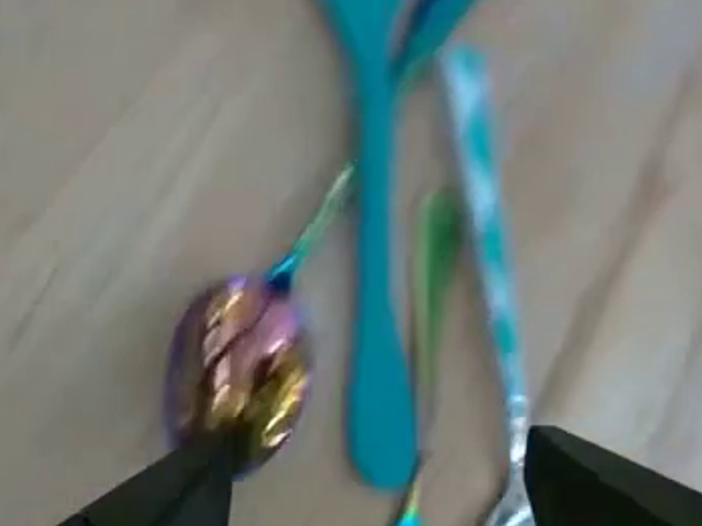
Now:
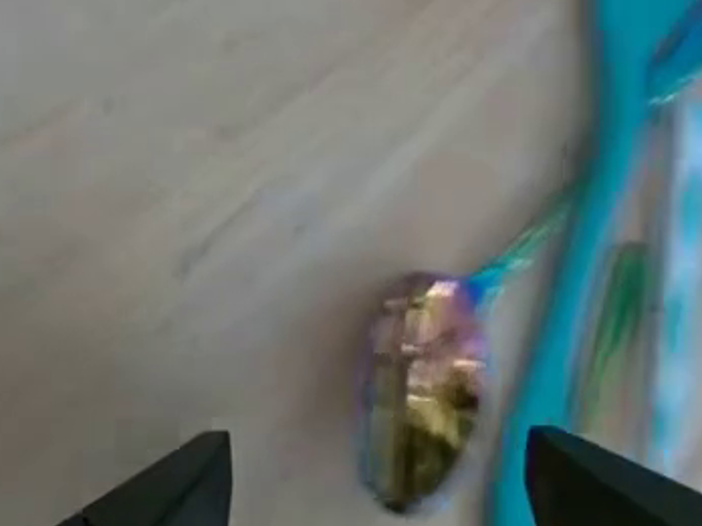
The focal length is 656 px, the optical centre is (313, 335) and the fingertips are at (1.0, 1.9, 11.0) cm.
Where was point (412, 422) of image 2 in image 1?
[226, 411]
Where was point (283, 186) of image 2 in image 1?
[81, 250]
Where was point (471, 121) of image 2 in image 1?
[238, 136]
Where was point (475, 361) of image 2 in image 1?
[292, 337]
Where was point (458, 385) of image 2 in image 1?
[278, 364]
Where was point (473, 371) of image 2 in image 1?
[292, 346]
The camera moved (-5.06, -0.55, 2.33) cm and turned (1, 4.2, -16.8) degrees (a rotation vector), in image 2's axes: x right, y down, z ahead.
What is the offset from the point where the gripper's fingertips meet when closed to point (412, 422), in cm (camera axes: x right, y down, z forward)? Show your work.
Match in image 1: (226, 411)
Lens distortion: small
Corrected for the turn = (226, 411) rotated by (-1, -4.2, 16.8) degrees = (157, 388)
Disparity in x = 157 − 412 = -255 px
Pixels from centre = 157 − 313 = -156 px
Depth = (focal length × move right − pixels from centre × move ahead) ÷ disparity = (656 × (-5.06) − (-156) × 2.33) ÷ (-255) = (-3319.36 − (-363.48)) ÷ (-255) = -2955.88 ÷ (-255) = 11.6 cm
Right of the camera = (x − centre x) × depth ÷ focal length = (412 − 313) × 11.6 ÷ 656 = 1.8 cm
Down from the camera = (y − centre y) × depth ÷ focal length = (422 − 335) × 11.6 ÷ 656 = 1.5 cm
From the fingertips = (right, down, depth) − fingertips = (1.8, 1.5, 11.6) − (1.0, 1.9, 11.0) = (0.8, -0.4, 0.6) cm
Between the fingers? maybe
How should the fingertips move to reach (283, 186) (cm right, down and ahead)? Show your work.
Match in image 1: (81, 250)
Lens distortion: small
Corrected for the turn = (81, 250) rotated by (-1, -4.2, 16.8) degrees = (61, 187)
Disparity in x = 61 − 283 = -222 px
Pixels from centre = 61 − 313 = -252 px
Depth = (focal length × move right − pixels from centre × move ahead) ÷ disparity = (656 × (-5.06) − (-252) × 2.33) ÷ (-222) = (-3319.36 − (-587.16)) ÷ (-222) = -2732.2 ÷ (-222) = 12.3 cm
Right of the camera = (x − centre x) × depth ÷ focal length = (283 − 313) × 12.3 ÷ 656 = -0.6 cm
Down from the camera = (y − centre y) × depth ÷ focal length = (186 − 335) × 12.3 ÷ 656 = -2.8 cm
From the fingertips = (right, down, depth) − fingertips = (-0.6, -2.8, 12.3) − (1.0, 1.9, 11.0) = (-1.6, -4.7, 1.3) cm
Between the fingers? no
